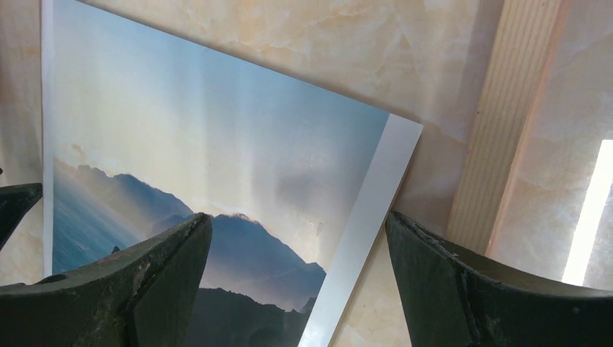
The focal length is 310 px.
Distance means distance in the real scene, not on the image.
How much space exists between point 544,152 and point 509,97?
2.5cm

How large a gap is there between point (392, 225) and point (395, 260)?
0.01 m

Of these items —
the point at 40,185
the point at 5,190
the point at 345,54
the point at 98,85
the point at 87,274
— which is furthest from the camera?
the point at 40,185

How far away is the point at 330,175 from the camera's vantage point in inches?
6.31

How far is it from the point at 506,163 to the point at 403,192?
0.04m

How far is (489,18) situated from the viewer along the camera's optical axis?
0.12 m

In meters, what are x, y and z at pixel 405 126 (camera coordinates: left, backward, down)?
(-0.044, -0.139, -0.022)

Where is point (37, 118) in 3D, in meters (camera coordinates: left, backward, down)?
(0.246, -0.283, -0.053)

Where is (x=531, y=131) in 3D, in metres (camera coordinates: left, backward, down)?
(-0.086, -0.118, -0.017)

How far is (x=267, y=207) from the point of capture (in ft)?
0.60

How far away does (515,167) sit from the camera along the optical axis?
123 millimetres

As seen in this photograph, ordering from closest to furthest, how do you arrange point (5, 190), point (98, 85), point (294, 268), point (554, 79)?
point (554, 79)
point (294, 268)
point (98, 85)
point (5, 190)

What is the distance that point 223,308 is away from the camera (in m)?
0.22

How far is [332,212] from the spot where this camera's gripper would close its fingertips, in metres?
0.02

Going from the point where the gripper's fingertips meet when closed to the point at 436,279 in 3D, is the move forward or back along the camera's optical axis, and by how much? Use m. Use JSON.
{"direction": "back", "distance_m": 0.055}

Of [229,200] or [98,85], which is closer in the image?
[229,200]

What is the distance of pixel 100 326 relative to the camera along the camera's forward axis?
0.07 metres

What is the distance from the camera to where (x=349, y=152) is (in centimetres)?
15.3

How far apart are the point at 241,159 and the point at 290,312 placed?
0.10 m

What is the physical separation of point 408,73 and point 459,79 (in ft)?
0.07

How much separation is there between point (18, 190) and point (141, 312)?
28.4 cm

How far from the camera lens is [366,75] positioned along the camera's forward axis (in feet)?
0.47

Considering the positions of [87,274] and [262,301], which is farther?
[262,301]

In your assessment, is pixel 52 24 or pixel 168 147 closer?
pixel 168 147

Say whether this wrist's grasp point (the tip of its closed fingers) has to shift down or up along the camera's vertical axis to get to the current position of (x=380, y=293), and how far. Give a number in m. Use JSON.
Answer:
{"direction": "down", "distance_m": 0.040}

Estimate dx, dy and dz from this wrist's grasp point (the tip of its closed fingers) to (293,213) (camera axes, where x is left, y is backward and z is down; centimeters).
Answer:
(0.4, -2.6, 0.1)

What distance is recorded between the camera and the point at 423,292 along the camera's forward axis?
105 millimetres
